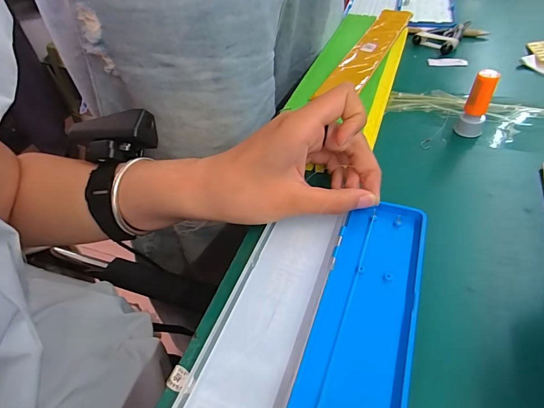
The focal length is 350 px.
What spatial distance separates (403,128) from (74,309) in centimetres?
35.3

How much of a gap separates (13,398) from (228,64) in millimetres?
285

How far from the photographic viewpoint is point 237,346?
0.204 metres

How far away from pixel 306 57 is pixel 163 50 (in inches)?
8.34

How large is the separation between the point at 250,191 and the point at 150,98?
152 millimetres

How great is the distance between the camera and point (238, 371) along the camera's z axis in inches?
7.63

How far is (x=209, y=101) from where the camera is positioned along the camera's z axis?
322mm

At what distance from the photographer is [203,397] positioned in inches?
7.31

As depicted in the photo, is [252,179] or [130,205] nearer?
[252,179]

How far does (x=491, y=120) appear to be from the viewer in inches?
13.53

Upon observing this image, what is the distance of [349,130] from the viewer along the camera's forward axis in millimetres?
228

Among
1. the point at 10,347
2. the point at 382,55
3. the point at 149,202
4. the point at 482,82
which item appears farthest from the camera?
the point at 382,55

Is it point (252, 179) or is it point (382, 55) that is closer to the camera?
point (252, 179)

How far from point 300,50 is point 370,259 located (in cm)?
30.6

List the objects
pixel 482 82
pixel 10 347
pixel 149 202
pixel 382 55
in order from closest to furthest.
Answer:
pixel 10 347 → pixel 149 202 → pixel 482 82 → pixel 382 55

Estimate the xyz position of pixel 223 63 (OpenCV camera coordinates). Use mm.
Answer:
(-43, -125, 307)

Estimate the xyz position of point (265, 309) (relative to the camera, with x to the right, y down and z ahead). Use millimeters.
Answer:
(-4, 67, 219)

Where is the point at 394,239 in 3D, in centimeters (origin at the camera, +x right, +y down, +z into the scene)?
(8.8, 2.5, 24.9)

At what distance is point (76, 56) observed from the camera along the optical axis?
0.343 metres

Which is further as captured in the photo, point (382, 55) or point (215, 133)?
point (382, 55)

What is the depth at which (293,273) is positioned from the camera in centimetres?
23.5

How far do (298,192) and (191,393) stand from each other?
13.7 cm

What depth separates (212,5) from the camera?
27.6cm
